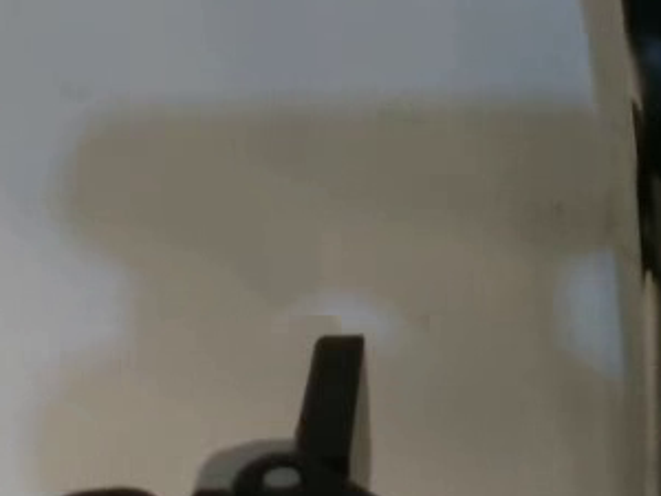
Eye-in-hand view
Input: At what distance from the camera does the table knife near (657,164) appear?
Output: about 21 cm
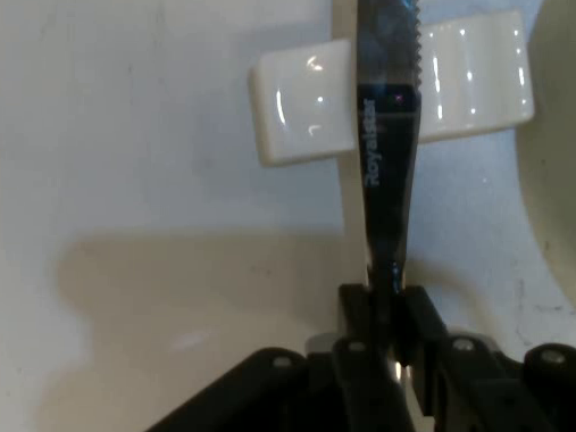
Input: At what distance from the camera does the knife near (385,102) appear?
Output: about 17 cm
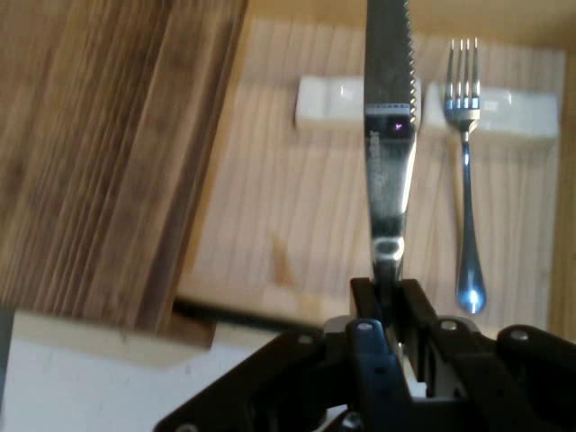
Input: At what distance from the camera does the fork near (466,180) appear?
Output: about 45 cm
